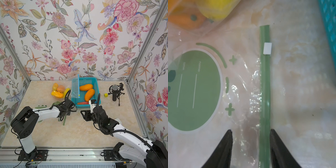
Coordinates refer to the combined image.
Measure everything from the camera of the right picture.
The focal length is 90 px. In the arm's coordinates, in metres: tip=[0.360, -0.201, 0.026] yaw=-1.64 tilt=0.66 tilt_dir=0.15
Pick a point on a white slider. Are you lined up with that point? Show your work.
White slider: pixel (267, 48)
Spot straight below the gripper: (253, 130)
Offset right in the picture ≈ 0.019 m
Offset up in the picture ≈ 0.093 m
Picture right, in the arm's axes = (cos(yaw), sin(yaw)) = (cos(-1.64), sin(-1.64)) = (-0.069, -0.998)
Picture up, in the arm's axes = (-sin(yaw), cos(yaw)) = (0.998, -0.069)
Move = offset right × picture right + offset up × picture up = 0.019 × (-0.069, -0.998) + 0.093 × (0.998, -0.069) = (0.092, -0.025) m
Target = tip + move = (0.360, -0.201) + (0.092, -0.025) = (0.452, -0.226) m
Length of the move = √(0.092² + (-0.025)²) = 0.095 m
Lined up (within 0.02 m)? 0.095 ≥ 0.02, so no
